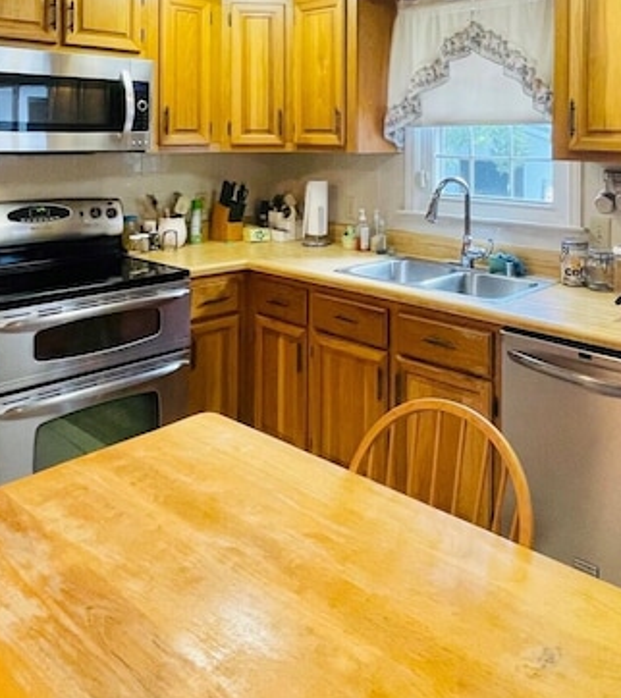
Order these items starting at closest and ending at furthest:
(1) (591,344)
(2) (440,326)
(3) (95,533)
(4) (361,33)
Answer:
(3) (95,533) → (1) (591,344) → (2) (440,326) → (4) (361,33)

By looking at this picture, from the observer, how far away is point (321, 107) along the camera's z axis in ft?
11.3

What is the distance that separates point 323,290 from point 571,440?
120 cm

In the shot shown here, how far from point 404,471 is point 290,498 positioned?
141 cm

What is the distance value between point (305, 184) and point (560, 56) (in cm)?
177

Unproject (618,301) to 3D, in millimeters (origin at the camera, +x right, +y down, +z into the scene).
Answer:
(1050, -163, 2589)

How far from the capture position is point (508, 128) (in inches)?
126

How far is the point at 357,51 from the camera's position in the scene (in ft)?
10.8

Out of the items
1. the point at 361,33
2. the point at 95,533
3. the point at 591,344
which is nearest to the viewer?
the point at 95,533

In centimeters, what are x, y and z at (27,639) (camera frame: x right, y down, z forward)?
(-36, 37, 107)

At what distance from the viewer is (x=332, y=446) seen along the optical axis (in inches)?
126

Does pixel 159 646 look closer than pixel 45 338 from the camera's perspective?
Yes

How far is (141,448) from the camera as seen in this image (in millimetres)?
1684

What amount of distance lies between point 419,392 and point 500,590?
65.4 inches

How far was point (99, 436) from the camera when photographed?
3.10m

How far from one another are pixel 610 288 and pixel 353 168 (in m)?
1.50

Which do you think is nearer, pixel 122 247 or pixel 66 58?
pixel 66 58

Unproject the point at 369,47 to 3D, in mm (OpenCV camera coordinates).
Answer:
(260, -1330, 3342)

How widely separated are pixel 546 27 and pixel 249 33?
4.63 ft

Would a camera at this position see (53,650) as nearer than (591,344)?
Yes

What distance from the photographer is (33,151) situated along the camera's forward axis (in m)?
3.01

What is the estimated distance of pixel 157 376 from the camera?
3.17m

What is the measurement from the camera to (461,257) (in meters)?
3.30
